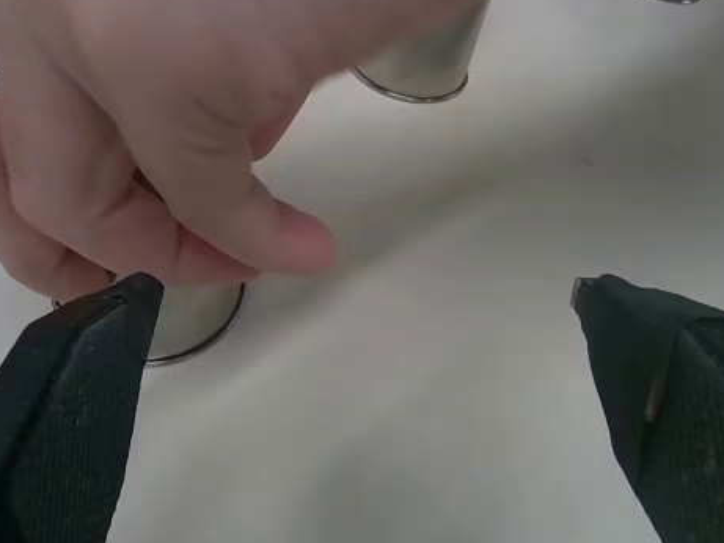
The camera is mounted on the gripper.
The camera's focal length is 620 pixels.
(1) Tell me whether the spot at (310, 330) is closer to the camera than the spot at (247, 184).
Solution: no
(2) please estimate depth for the spot at (171, 346)
Solution: 7.5 inches
(3) Farther one, the spot at (575, 156) or the spot at (311, 499)?
Solution: the spot at (575, 156)
